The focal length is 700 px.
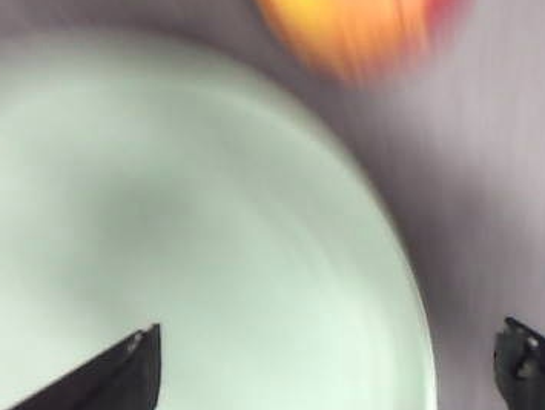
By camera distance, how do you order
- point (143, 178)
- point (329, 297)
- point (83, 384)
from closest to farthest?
point (83, 384) < point (329, 297) < point (143, 178)

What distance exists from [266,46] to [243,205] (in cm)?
6.1

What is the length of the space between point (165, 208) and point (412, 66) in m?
0.101

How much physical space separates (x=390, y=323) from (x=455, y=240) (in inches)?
1.51

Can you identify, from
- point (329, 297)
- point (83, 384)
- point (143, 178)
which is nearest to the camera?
point (83, 384)

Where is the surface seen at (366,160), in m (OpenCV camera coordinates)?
(0.033, -0.016, 0.245)

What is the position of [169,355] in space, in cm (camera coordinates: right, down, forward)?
(-3.5, 5.2, 24.3)

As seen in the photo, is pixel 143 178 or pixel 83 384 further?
pixel 143 178

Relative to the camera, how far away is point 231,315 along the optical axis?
24.1 cm

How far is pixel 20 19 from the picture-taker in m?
0.284

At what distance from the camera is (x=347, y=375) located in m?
0.228

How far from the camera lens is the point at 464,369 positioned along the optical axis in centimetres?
22.9

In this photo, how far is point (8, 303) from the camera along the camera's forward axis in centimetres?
25.7

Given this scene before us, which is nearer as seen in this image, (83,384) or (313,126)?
(83,384)

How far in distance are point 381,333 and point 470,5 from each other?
12.0cm

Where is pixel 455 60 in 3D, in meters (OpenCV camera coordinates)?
(0.065, -0.051, 0.242)

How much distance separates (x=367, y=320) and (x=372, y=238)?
2.7 centimetres

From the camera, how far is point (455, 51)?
0.796 feet

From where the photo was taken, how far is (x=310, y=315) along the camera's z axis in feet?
0.770

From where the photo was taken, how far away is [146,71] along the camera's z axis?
0.238 metres

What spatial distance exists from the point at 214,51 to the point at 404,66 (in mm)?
71

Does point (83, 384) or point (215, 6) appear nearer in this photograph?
point (83, 384)

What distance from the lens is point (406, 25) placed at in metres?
0.208
